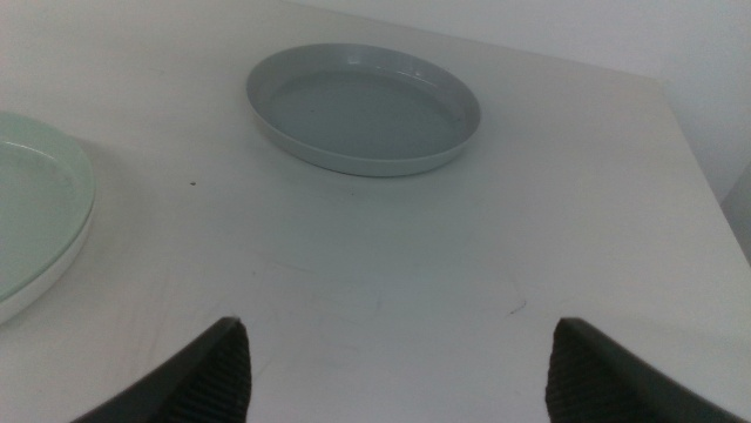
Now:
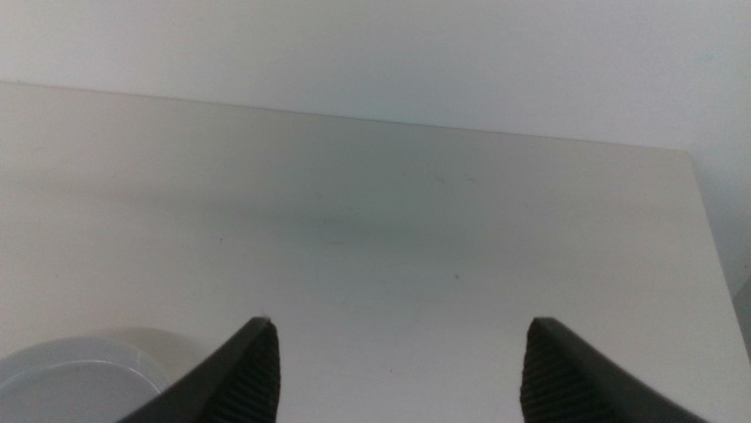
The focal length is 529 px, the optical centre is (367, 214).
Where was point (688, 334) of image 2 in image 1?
[658, 195]
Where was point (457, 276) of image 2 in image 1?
[420, 127]
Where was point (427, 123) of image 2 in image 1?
[395, 23]
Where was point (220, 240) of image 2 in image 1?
[154, 68]
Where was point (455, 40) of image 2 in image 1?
out of view
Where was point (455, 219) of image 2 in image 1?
[421, 87]
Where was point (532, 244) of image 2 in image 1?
[499, 116]
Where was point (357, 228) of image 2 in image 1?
[314, 79]
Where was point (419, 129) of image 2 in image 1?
[386, 26]
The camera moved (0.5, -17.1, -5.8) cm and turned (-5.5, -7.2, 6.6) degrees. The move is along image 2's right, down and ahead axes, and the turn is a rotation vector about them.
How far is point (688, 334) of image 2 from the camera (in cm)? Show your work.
Same point in image 1: (658, 195)
Lens distortion: small
With the camera's turn undone = (658, 195) rotated by (5.5, 7.2, -6.6) degrees = (748, 99)
Shift in y = 99 - 334 = -235 px
Pixels from centre = 99 - 214 = -115 px
Depth = (focal length × move down - pixels from centre × move ahead) / shift = (529 × (-17.1) - (-115) × (-5.8)) / (-235) = (-9045.9 - 667) / (-235) = -9712.9 / (-235) = 41.3 cm
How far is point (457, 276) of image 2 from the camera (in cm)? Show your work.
Same point in image 1: (420, 127)
Lens distortion: small
With the camera's turn undone = (420, 127) rotated by (5.5, 7.2, -6.6) degrees = (476, 62)
Shift in y = 62 - 276 = -214 px
Pixels from centre = 62 - 214 = -152 px
Depth = (focal length × move down - pixels from centre × move ahead) / shift = (529 × (-17.1) - (-152) × (-5.8)) / (-214) = (-9045.9 - 881.6) / (-214) = -9927.5 / (-214) = 46.4 cm
